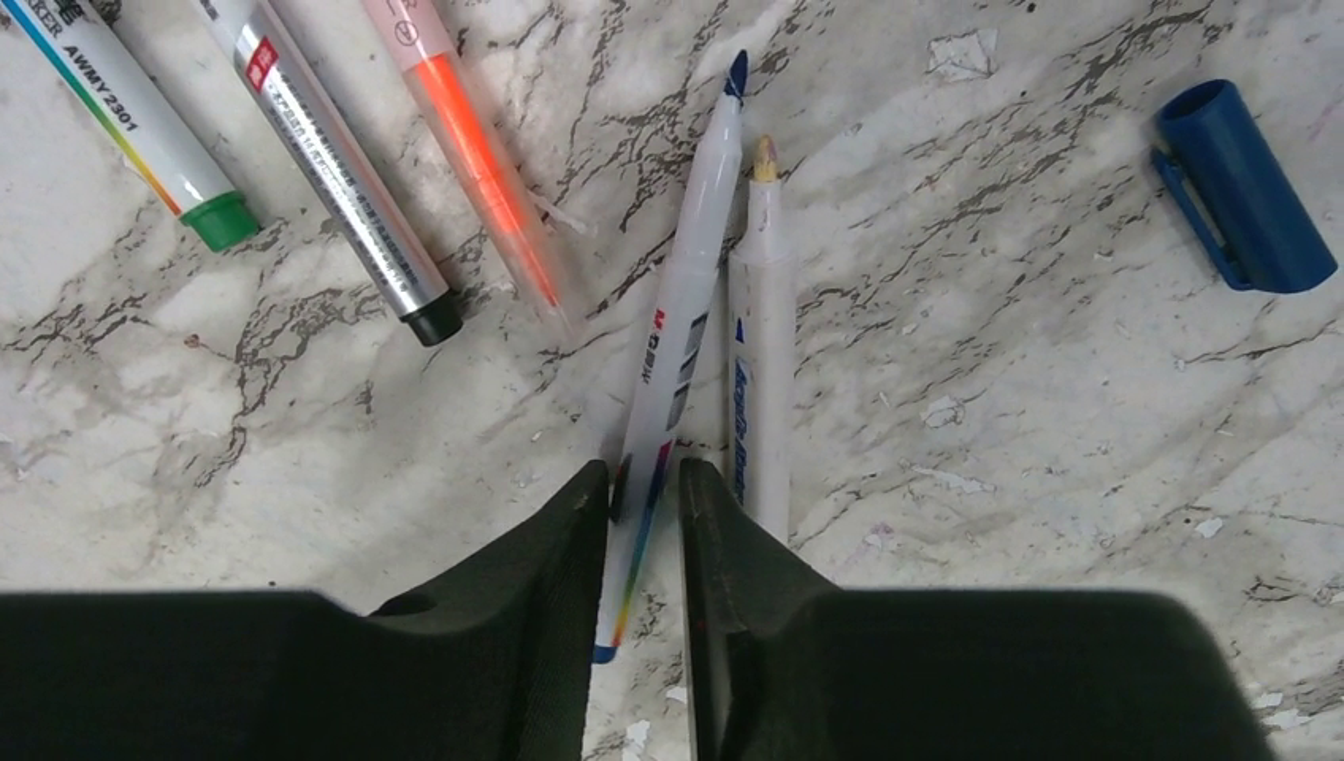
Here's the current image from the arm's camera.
<question>Could you tell me how long the blue cap is in the real world? Give it in meters. Digits only.</question>
<answer>0.04</answer>
<question>If I'm looking through this camera, how far away is the silver pen at pixel (341,181)? Give it in meters. Digits only.</question>
<answer>0.12</answer>
<question>How far would I have to move to get from the green-end pen at pixel (137,118) to the blue-tip pen at pixel (680,317) in a straight line? Give it in meters. Digits only.</question>
<answer>0.10</answer>
